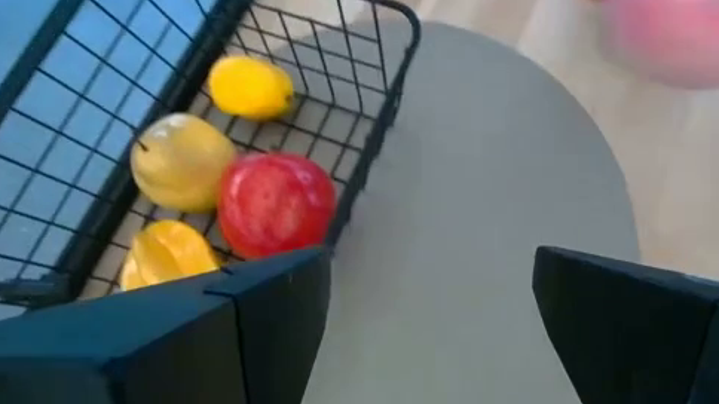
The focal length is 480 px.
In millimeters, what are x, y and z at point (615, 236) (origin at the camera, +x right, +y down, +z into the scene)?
(186, 25, 337)

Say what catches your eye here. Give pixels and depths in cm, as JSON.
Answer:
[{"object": "orange mango", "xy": [168, 257], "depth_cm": 34.9}, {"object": "red apple", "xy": [277, 202], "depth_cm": 31.9}]

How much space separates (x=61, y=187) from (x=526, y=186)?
0.394m

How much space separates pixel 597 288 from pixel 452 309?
26.7 cm

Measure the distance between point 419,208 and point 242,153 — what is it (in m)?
0.161

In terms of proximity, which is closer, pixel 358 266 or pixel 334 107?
pixel 358 266

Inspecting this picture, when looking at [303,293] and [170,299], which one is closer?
[170,299]

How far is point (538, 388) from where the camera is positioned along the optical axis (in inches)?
12.57

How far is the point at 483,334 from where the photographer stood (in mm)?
335

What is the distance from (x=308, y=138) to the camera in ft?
1.339

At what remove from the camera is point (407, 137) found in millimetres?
389

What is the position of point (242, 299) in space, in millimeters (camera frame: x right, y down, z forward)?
(-16, 13, 66)

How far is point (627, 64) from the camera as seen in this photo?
1.216 ft

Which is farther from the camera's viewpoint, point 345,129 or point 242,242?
point 345,129

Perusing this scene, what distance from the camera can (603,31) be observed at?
382 mm

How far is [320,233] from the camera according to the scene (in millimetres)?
326

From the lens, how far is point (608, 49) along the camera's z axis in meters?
0.377

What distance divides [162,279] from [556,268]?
0.297 meters
